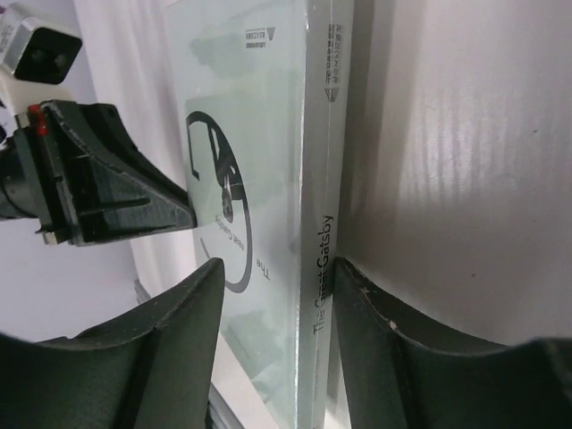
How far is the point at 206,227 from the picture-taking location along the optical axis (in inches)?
9.02

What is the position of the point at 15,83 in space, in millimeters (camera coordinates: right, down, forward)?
(-185, -92, 237)

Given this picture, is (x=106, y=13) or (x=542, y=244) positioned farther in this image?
(x=106, y=13)

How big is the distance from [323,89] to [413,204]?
4.9 cm

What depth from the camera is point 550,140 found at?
8.2 centimetres

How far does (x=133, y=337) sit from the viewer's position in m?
0.07

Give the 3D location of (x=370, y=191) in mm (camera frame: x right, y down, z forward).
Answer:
(32, -10, 134)

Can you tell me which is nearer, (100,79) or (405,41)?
(405,41)

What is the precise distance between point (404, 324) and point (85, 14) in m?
0.64

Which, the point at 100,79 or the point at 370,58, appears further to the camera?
the point at 100,79

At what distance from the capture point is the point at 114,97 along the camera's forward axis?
489mm

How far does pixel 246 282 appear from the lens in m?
0.19

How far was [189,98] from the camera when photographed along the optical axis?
0.20 metres

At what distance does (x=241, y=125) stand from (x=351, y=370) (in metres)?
0.11

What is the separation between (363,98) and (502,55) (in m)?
0.05

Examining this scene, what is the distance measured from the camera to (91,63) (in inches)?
22.54

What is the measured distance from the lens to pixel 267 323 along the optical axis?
173 mm

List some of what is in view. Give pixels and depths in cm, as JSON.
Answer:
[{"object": "book", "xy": [258, 116], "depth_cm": 13.9}]
